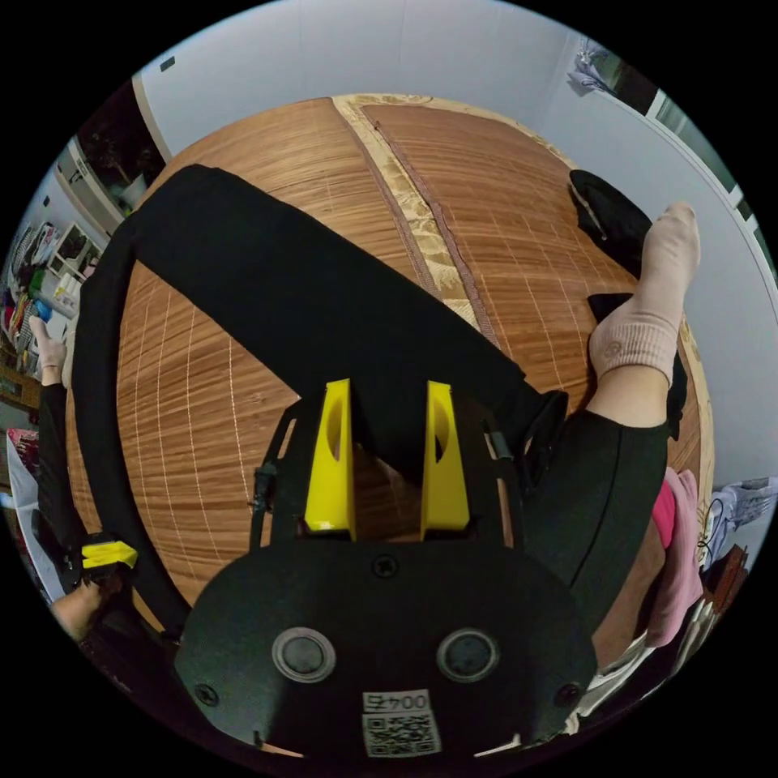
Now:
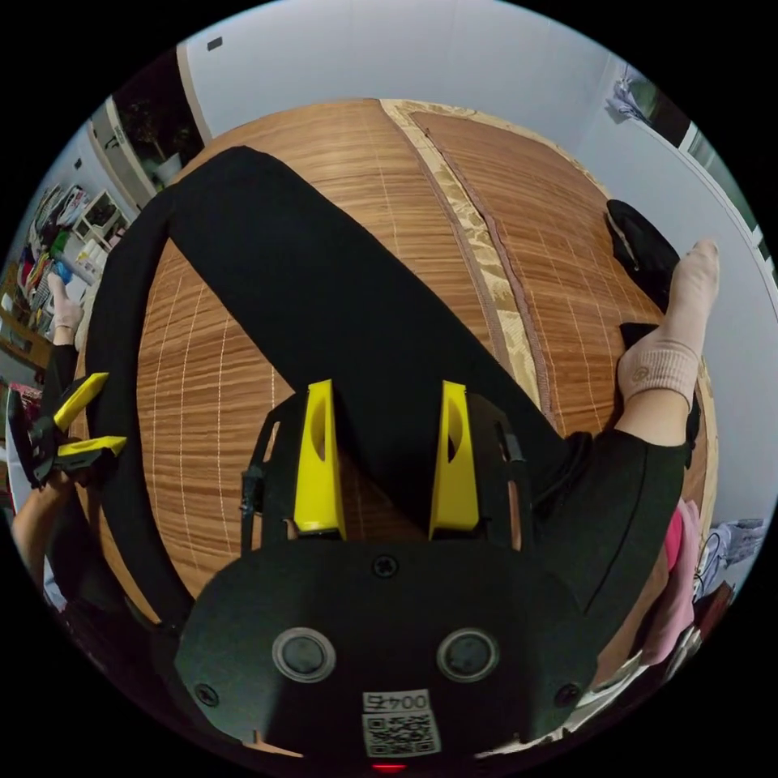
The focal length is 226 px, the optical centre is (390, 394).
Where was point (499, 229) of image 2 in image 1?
[446, 215]
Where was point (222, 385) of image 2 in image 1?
[192, 406]
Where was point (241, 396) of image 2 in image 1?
[209, 415]
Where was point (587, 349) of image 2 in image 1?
[551, 327]
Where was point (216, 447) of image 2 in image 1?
[194, 465]
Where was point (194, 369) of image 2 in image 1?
[167, 394]
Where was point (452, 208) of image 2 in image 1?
[396, 201]
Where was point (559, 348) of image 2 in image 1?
[516, 330]
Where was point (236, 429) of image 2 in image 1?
[208, 446]
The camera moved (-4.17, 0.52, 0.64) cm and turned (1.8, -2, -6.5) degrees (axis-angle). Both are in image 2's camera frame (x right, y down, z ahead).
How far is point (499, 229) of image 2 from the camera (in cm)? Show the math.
In image 1: (446, 215)
Lens distortion: too large to triangulate
Depth by eye ≈ 25.8 cm
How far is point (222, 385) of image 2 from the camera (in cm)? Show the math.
In image 1: (192, 406)
Lens distortion: too large to triangulate
Depth by eye ≈ 20.7 cm
